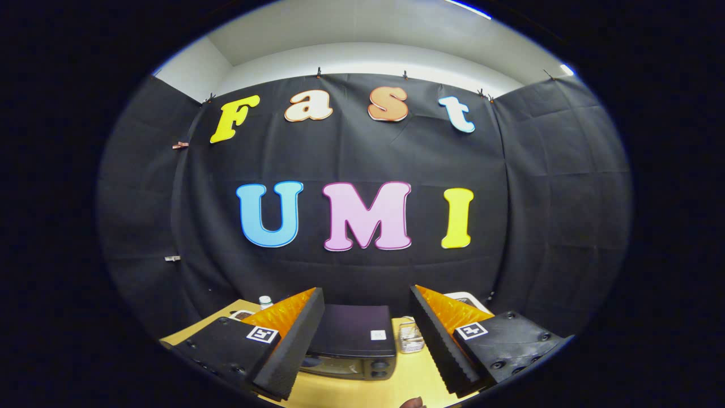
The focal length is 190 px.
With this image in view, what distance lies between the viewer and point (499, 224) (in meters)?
0.837

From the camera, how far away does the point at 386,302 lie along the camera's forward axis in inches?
31.53

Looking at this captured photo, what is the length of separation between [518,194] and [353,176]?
0.901 meters

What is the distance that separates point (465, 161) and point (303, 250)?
94.7 centimetres

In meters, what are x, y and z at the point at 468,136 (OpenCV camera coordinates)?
(0.562, -0.480, 0.846)

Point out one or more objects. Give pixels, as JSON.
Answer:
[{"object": "pale yellow tabletop", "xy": [413, 377]}]

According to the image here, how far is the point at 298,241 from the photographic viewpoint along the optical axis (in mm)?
798

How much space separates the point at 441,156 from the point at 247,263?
1153mm

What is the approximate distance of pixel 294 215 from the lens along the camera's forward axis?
31.36 inches

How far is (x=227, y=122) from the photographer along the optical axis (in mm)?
751

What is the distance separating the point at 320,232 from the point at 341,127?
0.581m

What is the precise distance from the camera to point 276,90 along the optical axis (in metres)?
0.794

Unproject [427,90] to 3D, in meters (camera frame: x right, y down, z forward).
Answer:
(0.357, -0.830, 0.846)

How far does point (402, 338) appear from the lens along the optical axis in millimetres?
475

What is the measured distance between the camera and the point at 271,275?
0.780 m
